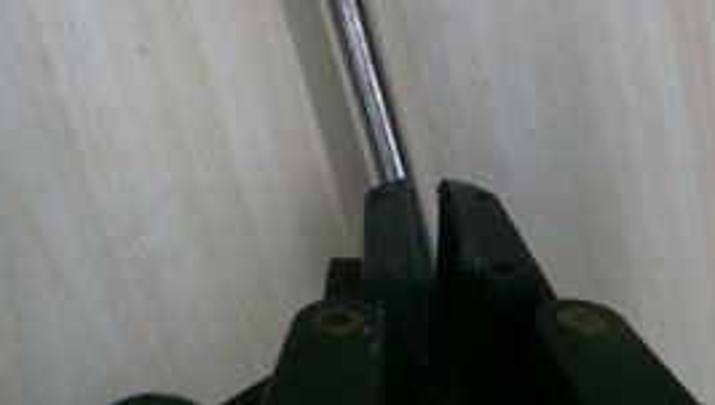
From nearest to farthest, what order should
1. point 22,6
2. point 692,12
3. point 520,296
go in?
point 520,296 → point 22,6 → point 692,12

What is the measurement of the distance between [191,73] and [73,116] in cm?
2.4

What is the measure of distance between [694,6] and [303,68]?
0.301ft

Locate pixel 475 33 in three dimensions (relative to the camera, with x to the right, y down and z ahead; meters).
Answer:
(0.026, -0.036, 0.124)

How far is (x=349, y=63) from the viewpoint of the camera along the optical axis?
0.397 ft

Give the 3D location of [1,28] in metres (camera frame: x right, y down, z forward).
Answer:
(-0.067, -0.033, 0.110)

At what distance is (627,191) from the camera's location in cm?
13.4

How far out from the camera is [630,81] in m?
0.131

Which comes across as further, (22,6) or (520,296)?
(22,6)

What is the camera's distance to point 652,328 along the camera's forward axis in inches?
5.49

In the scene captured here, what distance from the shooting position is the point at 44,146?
11.4 cm

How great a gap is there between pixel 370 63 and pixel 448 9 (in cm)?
2.0

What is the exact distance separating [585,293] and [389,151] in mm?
58

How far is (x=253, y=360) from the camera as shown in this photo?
0.411 ft

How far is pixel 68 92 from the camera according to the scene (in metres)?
0.113

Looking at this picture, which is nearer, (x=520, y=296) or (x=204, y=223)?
(x=520, y=296)

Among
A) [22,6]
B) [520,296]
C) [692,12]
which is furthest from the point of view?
[692,12]

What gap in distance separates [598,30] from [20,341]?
13.9 centimetres

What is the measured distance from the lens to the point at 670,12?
0.130 metres

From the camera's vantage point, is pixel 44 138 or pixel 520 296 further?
pixel 44 138

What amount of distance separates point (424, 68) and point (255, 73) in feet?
0.116

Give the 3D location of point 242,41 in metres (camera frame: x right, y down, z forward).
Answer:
(-0.023, -0.032, 0.117)

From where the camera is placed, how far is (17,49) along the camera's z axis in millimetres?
111
